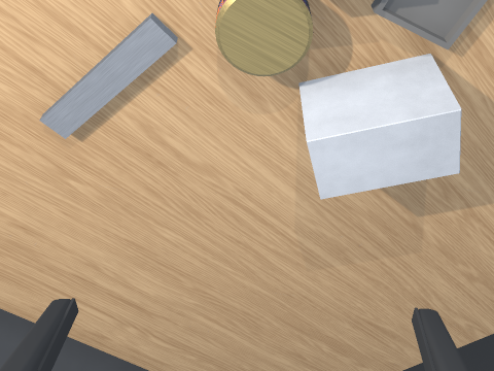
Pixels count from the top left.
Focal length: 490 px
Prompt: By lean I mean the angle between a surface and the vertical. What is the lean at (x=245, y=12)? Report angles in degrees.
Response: 90

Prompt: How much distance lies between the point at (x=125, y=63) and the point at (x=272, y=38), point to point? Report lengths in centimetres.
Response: 14.4

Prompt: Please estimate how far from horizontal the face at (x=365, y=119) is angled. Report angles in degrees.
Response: 90

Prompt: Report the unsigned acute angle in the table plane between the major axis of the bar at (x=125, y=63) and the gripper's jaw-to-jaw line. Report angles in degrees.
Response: 40

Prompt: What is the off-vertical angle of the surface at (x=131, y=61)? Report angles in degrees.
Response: 90

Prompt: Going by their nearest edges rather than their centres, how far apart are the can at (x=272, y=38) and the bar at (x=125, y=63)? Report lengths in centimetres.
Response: 4.0

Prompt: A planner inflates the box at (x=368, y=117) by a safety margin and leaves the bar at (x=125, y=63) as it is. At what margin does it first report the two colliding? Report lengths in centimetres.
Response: 12.6

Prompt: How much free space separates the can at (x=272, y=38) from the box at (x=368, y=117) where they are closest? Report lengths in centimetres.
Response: 3.4

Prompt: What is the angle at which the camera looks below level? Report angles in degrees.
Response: 47

